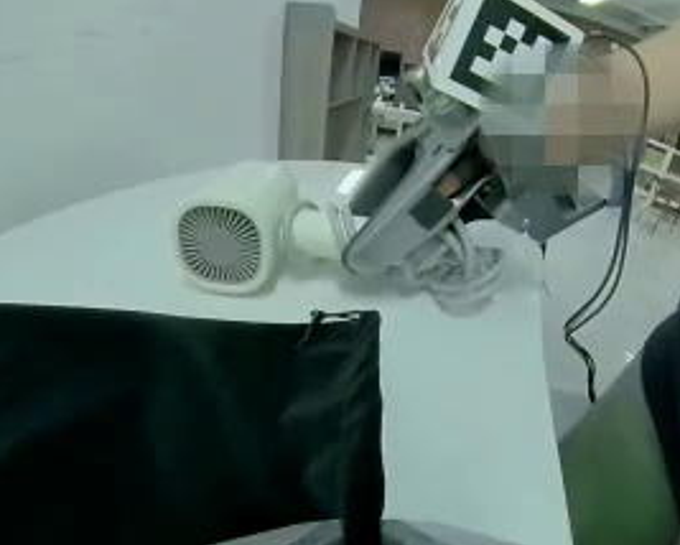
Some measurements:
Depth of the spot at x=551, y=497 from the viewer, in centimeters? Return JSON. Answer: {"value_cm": 15.5}
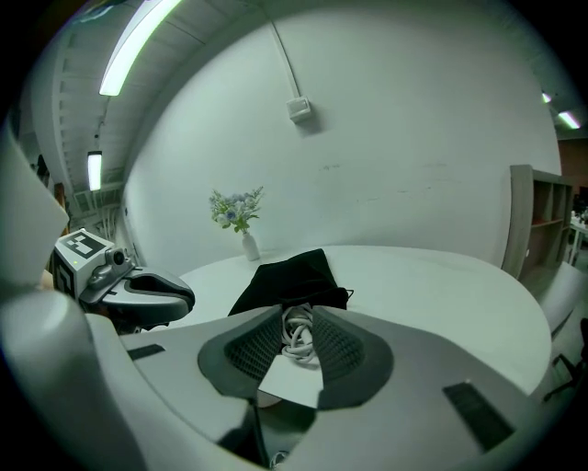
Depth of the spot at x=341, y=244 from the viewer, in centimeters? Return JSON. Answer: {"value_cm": 58.3}
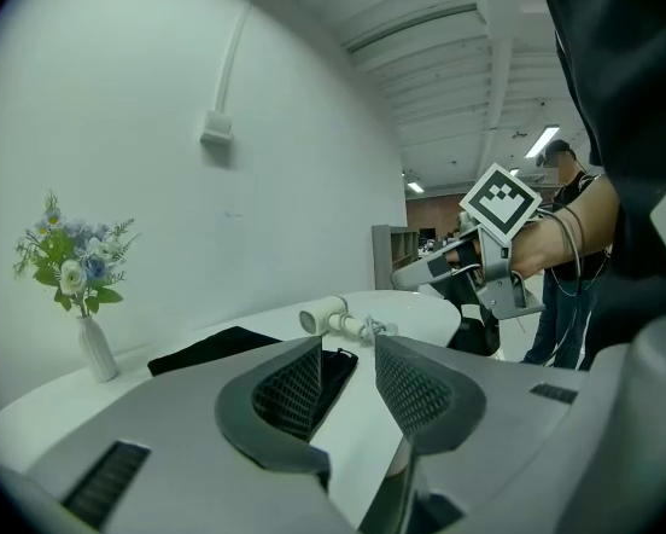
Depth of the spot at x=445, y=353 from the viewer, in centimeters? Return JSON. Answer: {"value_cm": 7.9}
